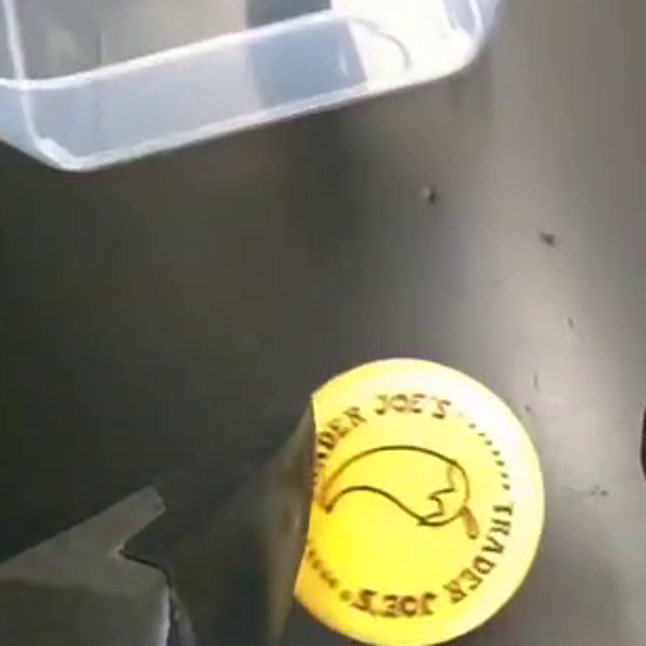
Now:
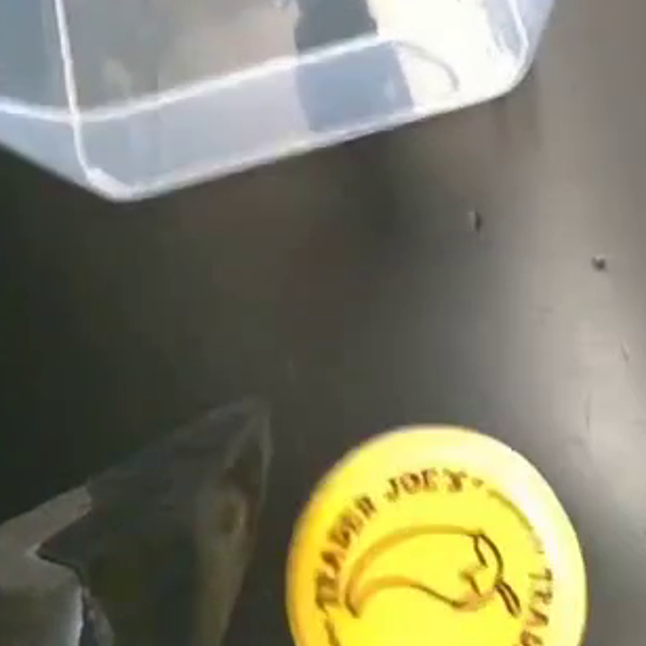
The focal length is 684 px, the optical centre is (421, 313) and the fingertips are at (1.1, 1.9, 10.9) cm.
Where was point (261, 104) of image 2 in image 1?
[214, 76]
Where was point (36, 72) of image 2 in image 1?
out of view
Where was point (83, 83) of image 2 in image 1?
[30, 50]
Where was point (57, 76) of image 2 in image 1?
[3, 43]
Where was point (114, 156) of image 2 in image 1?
[65, 127]
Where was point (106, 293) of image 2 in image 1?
[59, 264]
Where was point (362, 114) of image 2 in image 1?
[315, 89]
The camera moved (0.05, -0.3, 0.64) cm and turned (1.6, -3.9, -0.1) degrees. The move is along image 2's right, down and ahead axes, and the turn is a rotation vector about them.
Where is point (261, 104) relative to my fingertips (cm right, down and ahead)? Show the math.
Match in image 1: (214, 76)
Lens distortion: small
Corrected for the turn = (214, 76) rotated by (-1.6, 3.9, 0.1) degrees = (266, 101)
Parallax in x = 266 - 261 = 5 px, too small to triangulate
Depth ≈ 20.4 cm
Right of the camera = (x - centre x) * depth / focal length = (261 - 421) * 20.4 / 684 = -4.8 cm
Down from the camera = (y - centre y) * depth / focal length = (104 - 313) * 20.4 / 684 = -6.2 cm
Offset = (right, down, depth) - fingertips = (-4.8, -6.2, 20.4) - (1.1, 1.9, 10.9) = (-5.9, -8.1, 9.5) cm
Between the fingers? no
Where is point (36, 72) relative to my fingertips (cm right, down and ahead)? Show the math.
Match in image 1: out of view, so can't triangulate
Depth ≈ 23.9 cm
Right of the camera ≈ -13.6 cm
Down from the camera ≈ -8.5 cm
Offset = (right, down, depth) - fingertips = (-13.6, -8.5, 23.9) - (1.1, 1.9, 10.9) = (-14.7, -10.4, 13.0) cm
Between the fingers? no
